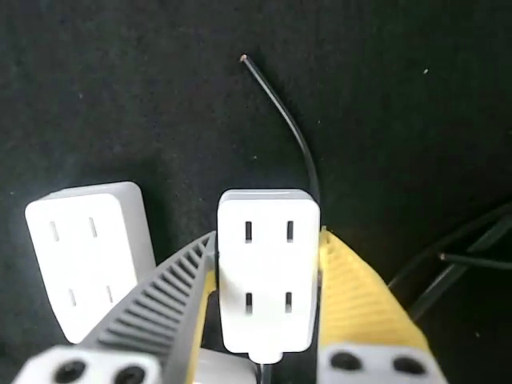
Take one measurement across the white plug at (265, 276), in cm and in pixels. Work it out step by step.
Physical span ≈ 3.0 cm
Edges: (219, 276), (316, 276)
Span in the image = 316 - 219 = 97 px
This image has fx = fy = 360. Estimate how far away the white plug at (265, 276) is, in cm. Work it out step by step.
Distance = focal length × physical span / span in the image = 360 × 3.0 / 97 = 11.1 cm
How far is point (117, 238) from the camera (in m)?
0.110
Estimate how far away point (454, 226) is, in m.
0.116
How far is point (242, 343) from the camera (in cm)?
12.2
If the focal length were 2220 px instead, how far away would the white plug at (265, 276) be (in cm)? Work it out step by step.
Distance = focal length × physical span / span in the image = 2220 × 3.0 / 97 = 68.7 cm
